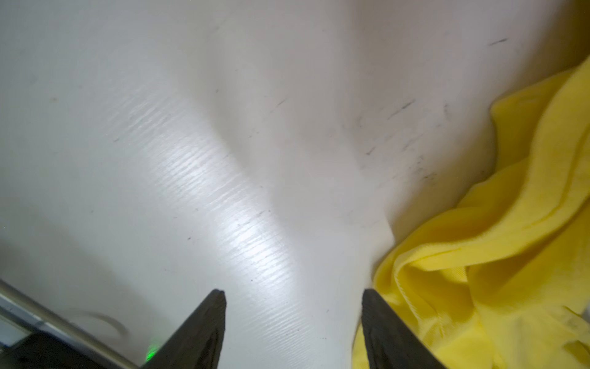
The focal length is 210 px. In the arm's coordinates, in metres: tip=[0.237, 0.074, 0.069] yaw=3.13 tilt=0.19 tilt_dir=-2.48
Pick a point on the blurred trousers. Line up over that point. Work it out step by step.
Blurred trousers: pixel (511, 255)
Going straight down, the gripper lands at: (279, 226)
Error right in the picture ≈ 0.153 m
Error up in the picture ≈ -0.008 m
Picture right, in the arm's axes = (cos(yaw), sin(yaw)) = (cos(3.13), sin(3.13)) = (-1.000, 0.012)
Picture up, in the arm's axes = (-sin(yaw), cos(yaw)) = (-0.012, -1.000)
Move = error right × picture right + error up × picture up = 0.153 × (-1.000, 0.012) + (-0.008) × (-0.012, -1.000) = (-0.153, 0.010) m
Target = tip + move = (0.237, 0.074) + (-0.153, 0.010) = (0.084, 0.084) m
Length of the move = √((-0.153)² + 0.010²) = 0.153 m
Lined up already (within 0.02 m)? 0.153 ≥ 0.02, so no
